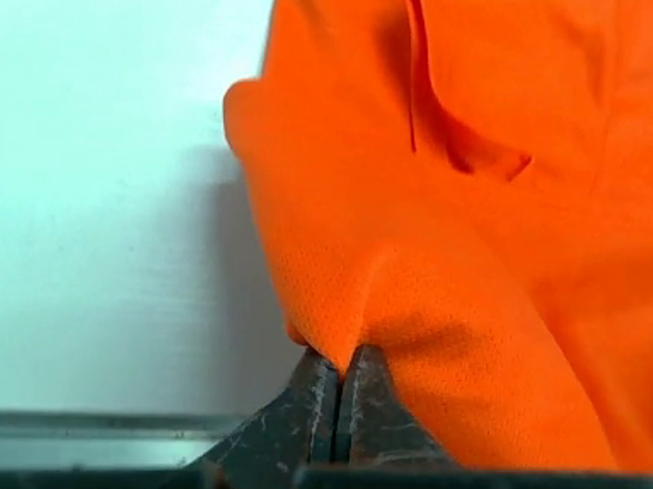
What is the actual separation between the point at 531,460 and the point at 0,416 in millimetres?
200

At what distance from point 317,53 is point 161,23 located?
7.0 cm

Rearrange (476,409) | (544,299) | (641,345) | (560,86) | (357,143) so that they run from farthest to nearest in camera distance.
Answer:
1. (560,86)
2. (357,143)
3. (544,299)
4. (641,345)
5. (476,409)

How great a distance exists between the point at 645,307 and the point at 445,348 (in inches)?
6.18

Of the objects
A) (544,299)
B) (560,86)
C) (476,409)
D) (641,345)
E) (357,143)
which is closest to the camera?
(476,409)

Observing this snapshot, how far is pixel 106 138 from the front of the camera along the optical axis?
28.7cm

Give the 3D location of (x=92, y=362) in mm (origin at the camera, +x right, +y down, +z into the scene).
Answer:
(-90, 46, 263)

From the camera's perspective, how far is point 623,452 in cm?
22.3

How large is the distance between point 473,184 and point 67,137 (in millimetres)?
176

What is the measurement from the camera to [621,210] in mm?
315

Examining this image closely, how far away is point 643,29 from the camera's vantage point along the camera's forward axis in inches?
13.87

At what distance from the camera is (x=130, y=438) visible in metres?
0.258

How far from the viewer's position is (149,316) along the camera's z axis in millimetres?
272

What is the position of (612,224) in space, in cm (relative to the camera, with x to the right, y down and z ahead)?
(13.5, -1.0, 30.8)

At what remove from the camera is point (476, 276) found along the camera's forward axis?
16.8 centimetres

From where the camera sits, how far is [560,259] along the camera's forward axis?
0.957 ft

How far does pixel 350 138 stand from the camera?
0.303 meters

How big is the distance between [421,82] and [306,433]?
24.5 cm

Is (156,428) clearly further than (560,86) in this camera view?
No

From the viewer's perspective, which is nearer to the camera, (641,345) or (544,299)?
(641,345)

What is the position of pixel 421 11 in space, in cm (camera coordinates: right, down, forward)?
(4.4, -10.6, 30.7)

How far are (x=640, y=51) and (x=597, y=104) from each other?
0.150 feet

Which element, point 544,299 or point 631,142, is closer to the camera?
point 544,299
